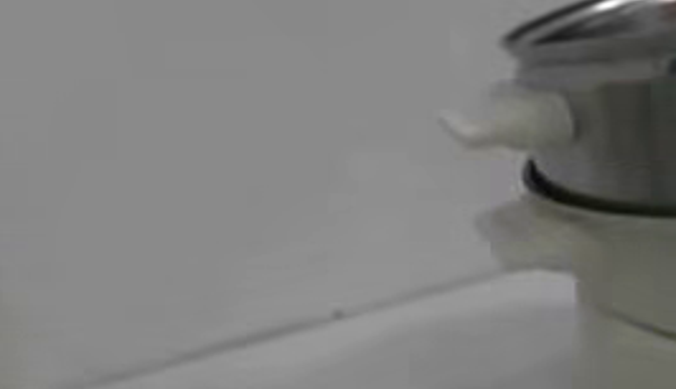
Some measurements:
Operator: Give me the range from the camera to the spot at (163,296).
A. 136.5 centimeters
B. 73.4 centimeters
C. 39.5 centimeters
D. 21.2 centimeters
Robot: B
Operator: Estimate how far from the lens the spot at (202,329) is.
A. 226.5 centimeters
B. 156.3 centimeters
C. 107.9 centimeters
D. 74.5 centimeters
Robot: D
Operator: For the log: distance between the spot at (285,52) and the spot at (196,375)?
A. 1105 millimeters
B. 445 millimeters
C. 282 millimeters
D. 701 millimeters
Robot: C
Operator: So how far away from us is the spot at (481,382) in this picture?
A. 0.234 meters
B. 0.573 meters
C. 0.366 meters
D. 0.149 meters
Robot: B
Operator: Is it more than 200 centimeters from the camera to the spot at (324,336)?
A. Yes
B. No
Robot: B
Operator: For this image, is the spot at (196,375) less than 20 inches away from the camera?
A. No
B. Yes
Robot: A
